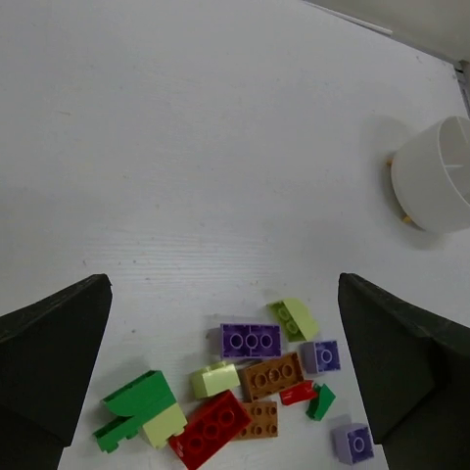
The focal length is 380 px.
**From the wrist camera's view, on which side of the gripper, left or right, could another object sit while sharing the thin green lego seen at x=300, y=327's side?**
Right.

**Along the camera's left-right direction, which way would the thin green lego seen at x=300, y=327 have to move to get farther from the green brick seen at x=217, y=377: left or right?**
Right.

